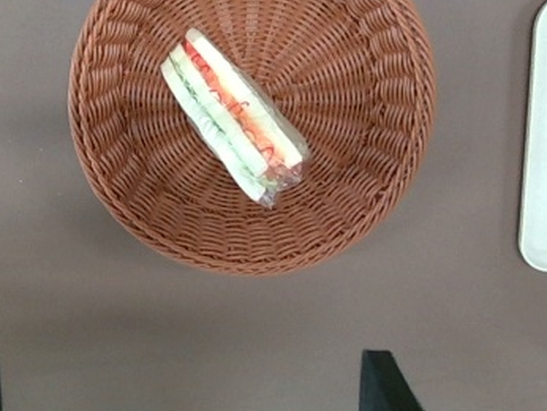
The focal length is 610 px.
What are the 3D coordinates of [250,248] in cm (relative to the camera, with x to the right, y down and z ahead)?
(-2.1, 3.8, 54.5)

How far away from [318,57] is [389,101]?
71mm

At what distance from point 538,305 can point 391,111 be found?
27.1 centimetres

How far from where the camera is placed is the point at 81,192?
0.552 m

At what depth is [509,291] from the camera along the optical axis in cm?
63.3

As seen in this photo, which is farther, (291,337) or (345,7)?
(291,337)

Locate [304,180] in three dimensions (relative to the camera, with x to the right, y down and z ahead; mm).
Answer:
(27, -23, 556)

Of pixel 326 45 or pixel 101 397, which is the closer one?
pixel 326 45

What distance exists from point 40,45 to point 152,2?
0.354 feet

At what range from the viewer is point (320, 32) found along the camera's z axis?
0.510 meters

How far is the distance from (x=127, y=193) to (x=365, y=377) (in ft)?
1.311

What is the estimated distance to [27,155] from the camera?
0.535 m

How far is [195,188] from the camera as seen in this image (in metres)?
0.548

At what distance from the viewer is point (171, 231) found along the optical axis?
1.730 ft

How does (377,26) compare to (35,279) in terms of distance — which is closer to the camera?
(377,26)

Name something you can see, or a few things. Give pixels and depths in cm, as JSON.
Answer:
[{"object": "sandwich", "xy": [234, 116], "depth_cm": 45.0}, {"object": "round reddish-brown wicker basket", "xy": [353, 13], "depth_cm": 50.6}]

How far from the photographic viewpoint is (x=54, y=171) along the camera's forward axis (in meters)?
0.543

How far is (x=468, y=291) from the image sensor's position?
62.9 cm
